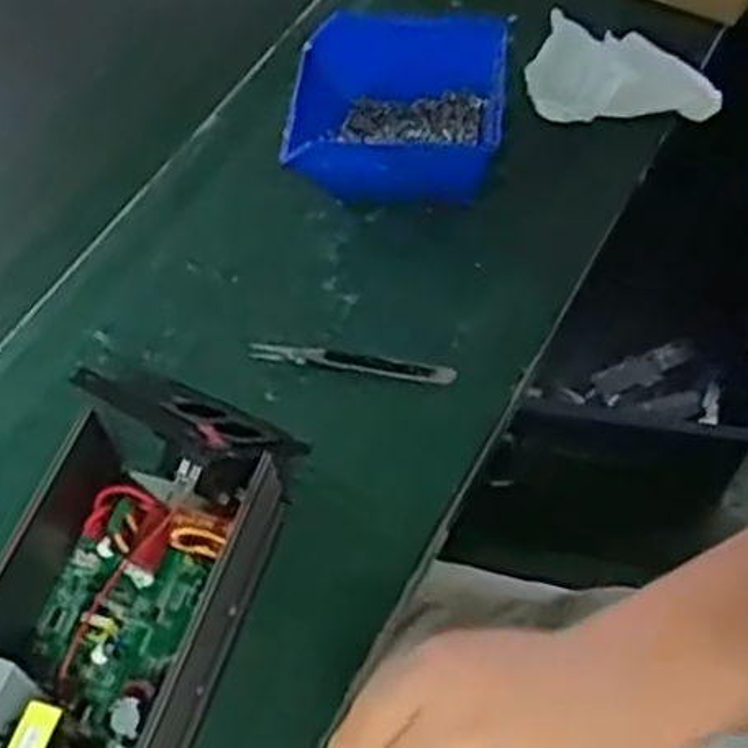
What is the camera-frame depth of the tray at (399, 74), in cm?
66.1
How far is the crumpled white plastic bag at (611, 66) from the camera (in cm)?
71.1
